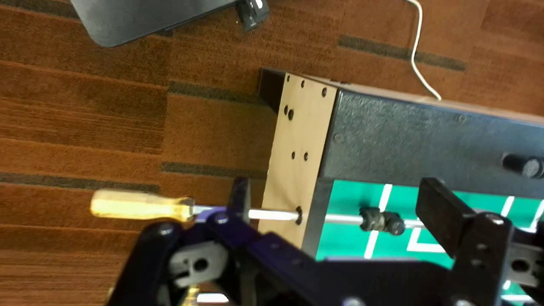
Operator: Which is the more distant of the surface at (226, 45) and the metal rod @ (274, 214)? Use a full sentence.
Robot: From the camera's viewpoint, the farther of the surface at (226, 45) and the metal rod @ (274, 214) is the surface at (226, 45).
Operator: What distance is the surface at (313, 221) from the camera at? Use a full sentence.
Robot: The range from the camera to the surface at (313, 221) is 45.6 centimetres.
Operator: What's the distance between the metal rod @ (274, 214) and the surface at (255, 286)? Use a full sentence.
Robot: The metal rod @ (274, 214) and the surface at (255, 286) are 36.7 centimetres apart.
Operator: Which of these is closer to the viewer: the surface at (321, 63) or the surface at (255, 286)? Use a full sentence.
Robot: Of the surface at (321, 63) and the surface at (255, 286), the camera is closer to the surface at (255, 286).
Operator: How far does the surface at (215, 125) lie from the point of view of this shot? Tell me briefly.
Robot: The surface at (215, 125) sits 123.8 centimetres from the camera.
Operator: Would you say the surface at (28, 99) sits under 50 centimetres away from the camera?
Robot: no
Operator: How far is the surface at (439, 77) from me, looking through this camera? Use a full sentence.
Robot: The z-distance from the camera to the surface at (439, 77) is 136.1 centimetres.
